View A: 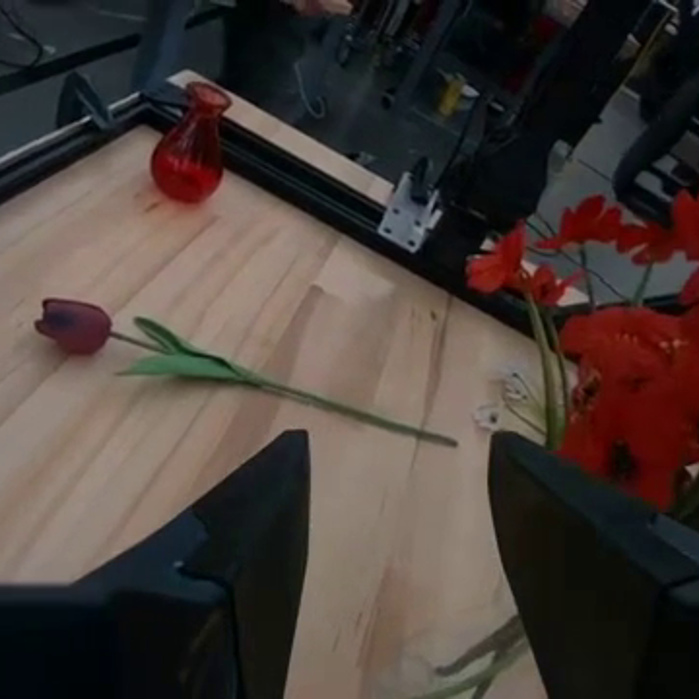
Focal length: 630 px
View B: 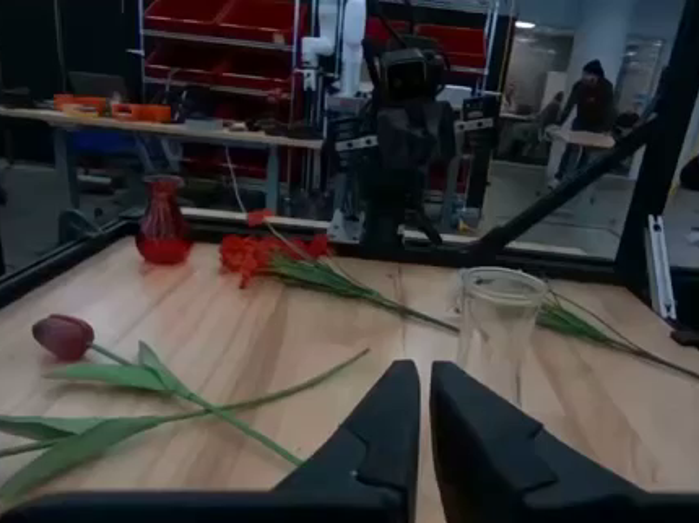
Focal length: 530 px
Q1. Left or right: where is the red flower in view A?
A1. left

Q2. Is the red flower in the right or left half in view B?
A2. left

